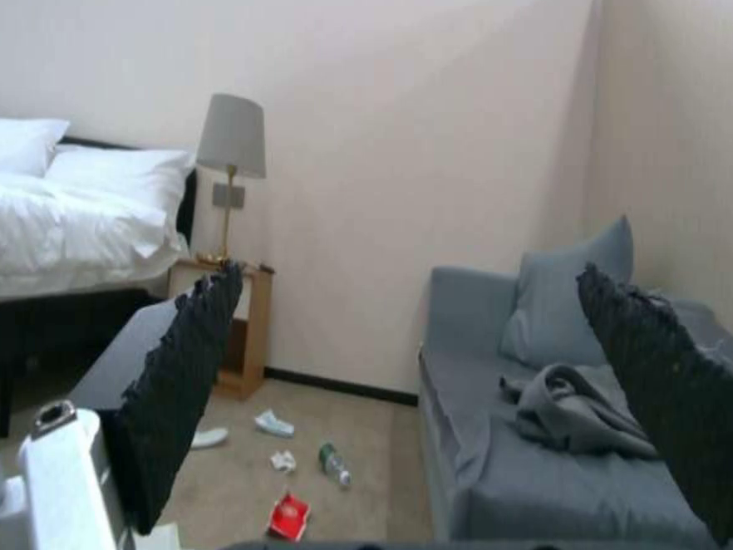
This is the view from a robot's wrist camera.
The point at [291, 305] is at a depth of 2.2 m.
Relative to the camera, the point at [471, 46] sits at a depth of 2.1 m.
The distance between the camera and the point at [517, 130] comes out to 2.1 m.
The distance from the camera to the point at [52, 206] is 1.3 m.
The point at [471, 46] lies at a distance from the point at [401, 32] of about 0.4 m.
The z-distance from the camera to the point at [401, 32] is 2.2 m.
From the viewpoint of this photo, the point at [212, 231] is 2.3 m away.
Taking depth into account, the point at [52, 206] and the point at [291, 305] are 1.1 m apart.
